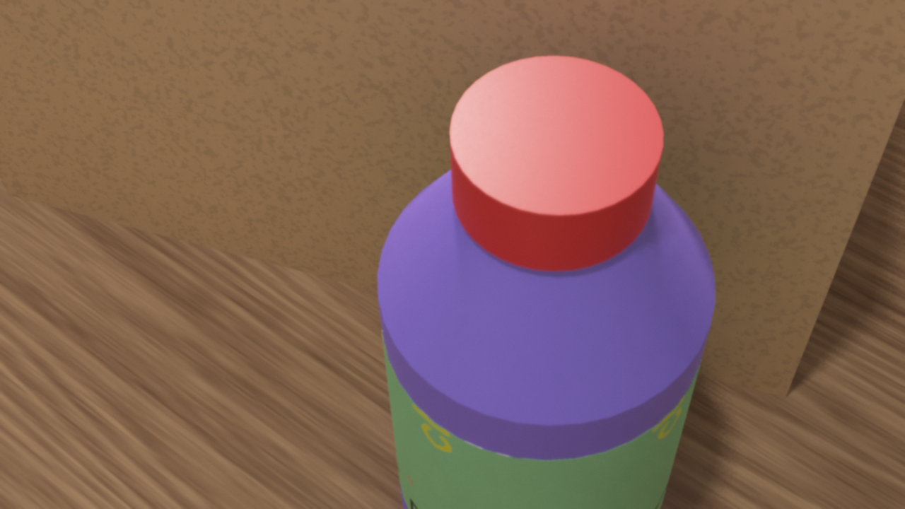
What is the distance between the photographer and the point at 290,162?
0.880ft

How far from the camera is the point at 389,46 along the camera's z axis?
229 mm

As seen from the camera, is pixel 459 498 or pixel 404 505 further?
pixel 404 505

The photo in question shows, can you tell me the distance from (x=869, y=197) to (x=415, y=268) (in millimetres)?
165

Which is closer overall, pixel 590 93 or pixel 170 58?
pixel 590 93

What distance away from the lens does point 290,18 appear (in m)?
0.232

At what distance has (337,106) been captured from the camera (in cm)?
24.8

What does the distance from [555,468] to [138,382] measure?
0.409 feet

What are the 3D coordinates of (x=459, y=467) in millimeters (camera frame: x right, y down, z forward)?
(1, 36, 206)

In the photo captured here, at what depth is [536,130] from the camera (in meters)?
0.174

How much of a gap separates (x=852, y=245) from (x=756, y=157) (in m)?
0.094

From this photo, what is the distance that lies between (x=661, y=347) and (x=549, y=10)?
0.062 meters

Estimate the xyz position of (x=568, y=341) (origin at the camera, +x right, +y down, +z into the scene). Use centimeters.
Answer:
(1.7, 1.3, 18.1)

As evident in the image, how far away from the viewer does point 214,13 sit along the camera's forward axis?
238 mm

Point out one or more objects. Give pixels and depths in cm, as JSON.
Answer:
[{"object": "bottle", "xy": [544, 301], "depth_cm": 17.9}]

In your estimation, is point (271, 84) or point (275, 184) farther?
point (275, 184)

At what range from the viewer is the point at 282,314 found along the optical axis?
295 millimetres

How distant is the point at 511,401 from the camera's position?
7.29 inches
